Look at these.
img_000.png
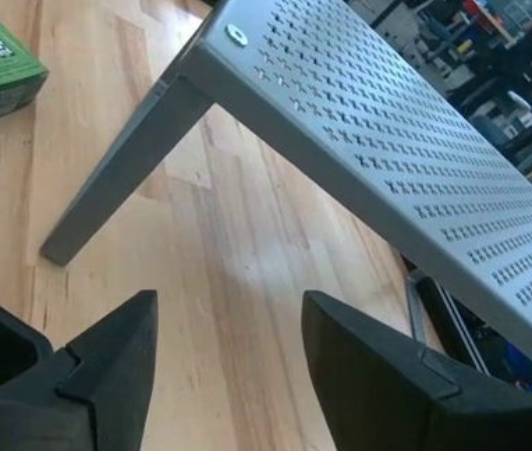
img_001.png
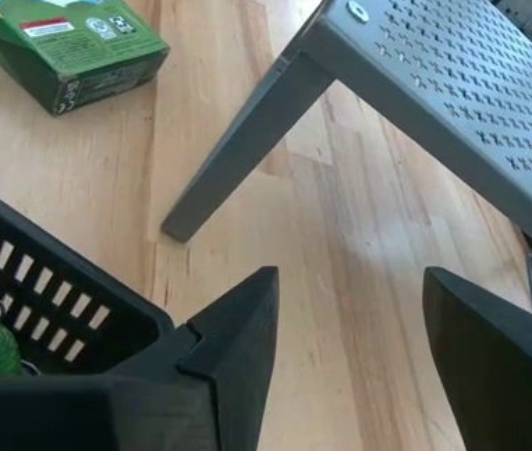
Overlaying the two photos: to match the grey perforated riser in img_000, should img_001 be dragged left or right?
left
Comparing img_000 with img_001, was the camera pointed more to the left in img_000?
no
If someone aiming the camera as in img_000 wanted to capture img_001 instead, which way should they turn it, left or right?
left
